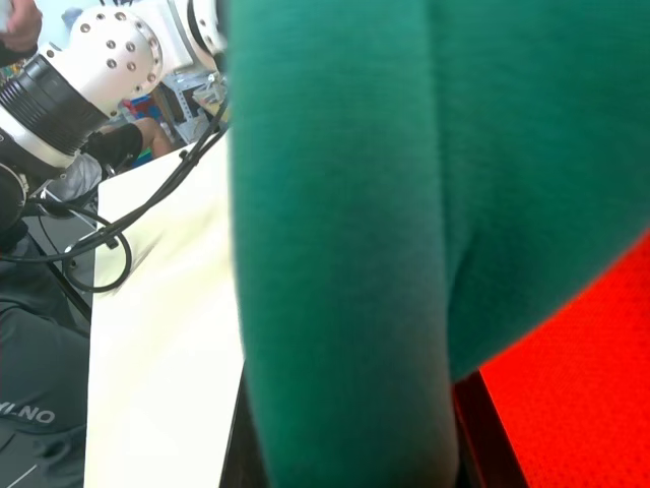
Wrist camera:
the teal strap @ (345,254) depth estimate (mm): 55
pixel (89,45) camera range (mm): 251
pixel (488,69) z-depth (mm): 62
distance camera to pixel (592,204) (mm): 65
farther one between pixel (159,271) and pixel (320,371): pixel (159,271)
direct distance pixel (592,204)–the teal strap @ (345,254) (mm): 43
